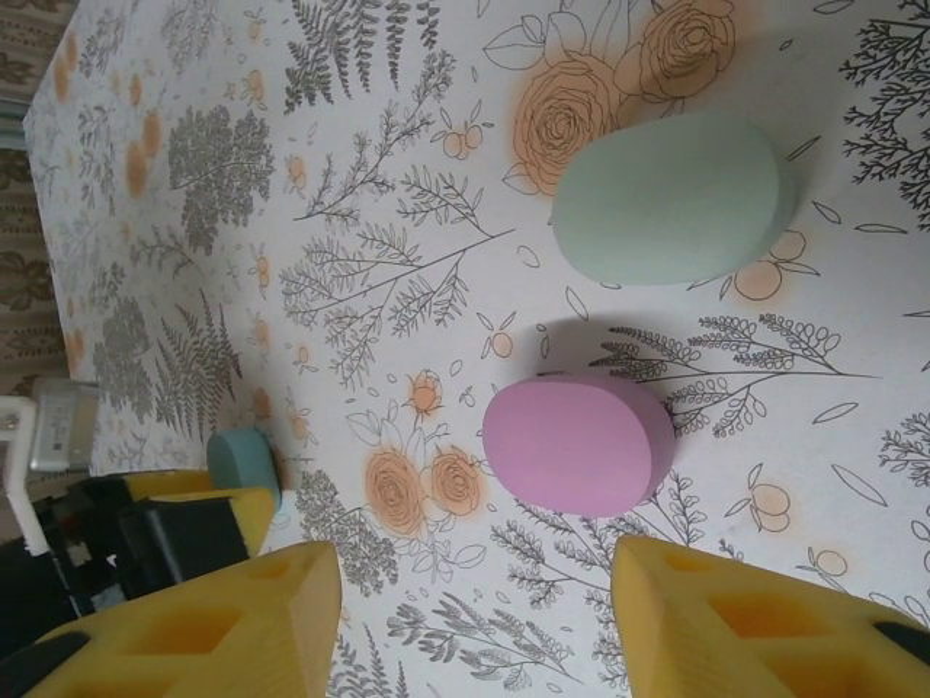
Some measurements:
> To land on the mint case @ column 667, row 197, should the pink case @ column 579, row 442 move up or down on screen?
up
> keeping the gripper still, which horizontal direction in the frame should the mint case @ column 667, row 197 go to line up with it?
left
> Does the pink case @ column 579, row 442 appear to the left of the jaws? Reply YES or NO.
NO
